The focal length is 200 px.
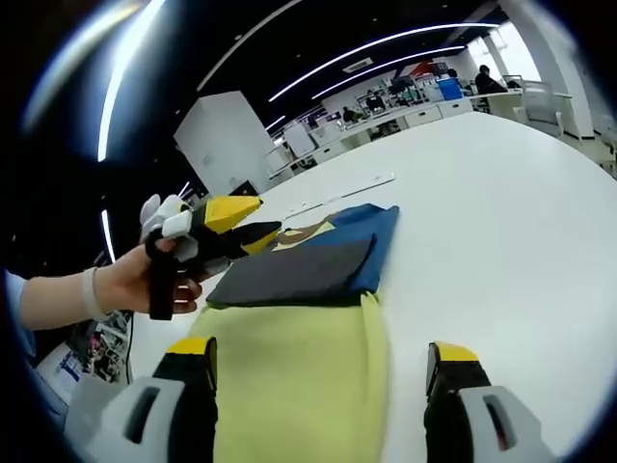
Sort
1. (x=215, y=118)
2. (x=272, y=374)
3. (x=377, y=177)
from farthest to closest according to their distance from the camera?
(x=215, y=118) > (x=377, y=177) > (x=272, y=374)

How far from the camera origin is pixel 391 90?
386.8 cm

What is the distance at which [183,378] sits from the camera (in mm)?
57

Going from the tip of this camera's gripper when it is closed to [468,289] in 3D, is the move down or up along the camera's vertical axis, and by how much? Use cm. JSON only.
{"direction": "up", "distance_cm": 2.2}

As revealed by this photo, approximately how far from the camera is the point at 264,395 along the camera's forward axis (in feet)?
0.436

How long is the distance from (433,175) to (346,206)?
6.63 inches

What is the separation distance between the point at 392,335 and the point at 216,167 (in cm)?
313.6

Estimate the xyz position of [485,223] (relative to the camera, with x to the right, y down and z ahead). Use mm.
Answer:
(168, -23, 154)

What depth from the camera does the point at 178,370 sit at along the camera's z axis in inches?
2.39

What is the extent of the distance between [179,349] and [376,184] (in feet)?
1.279

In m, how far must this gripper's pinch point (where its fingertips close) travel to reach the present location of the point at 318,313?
0.063

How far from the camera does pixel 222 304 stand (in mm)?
303

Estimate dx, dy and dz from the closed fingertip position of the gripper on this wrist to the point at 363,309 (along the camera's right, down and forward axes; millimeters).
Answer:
(26, -3, 31)

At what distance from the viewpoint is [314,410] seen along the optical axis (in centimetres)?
10.7

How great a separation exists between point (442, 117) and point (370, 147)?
1.494 meters

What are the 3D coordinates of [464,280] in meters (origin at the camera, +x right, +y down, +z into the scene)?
(0.114, 0.027, 0.129)

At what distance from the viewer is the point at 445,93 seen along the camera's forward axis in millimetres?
1390

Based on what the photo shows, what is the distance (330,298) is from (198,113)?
10.797 ft

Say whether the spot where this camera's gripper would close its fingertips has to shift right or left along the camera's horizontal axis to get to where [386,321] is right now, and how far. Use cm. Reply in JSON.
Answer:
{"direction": "right", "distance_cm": 4.1}

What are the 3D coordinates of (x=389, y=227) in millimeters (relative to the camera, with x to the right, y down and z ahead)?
(86, -22, 235)

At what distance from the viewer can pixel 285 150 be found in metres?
2.355

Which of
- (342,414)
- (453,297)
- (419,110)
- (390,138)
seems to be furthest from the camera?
(419,110)

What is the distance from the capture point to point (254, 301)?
0.838ft

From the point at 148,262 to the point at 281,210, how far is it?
0.470 meters

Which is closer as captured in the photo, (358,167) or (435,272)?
(435,272)

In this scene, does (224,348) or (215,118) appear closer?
(224,348)

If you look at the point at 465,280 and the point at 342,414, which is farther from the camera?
the point at 465,280
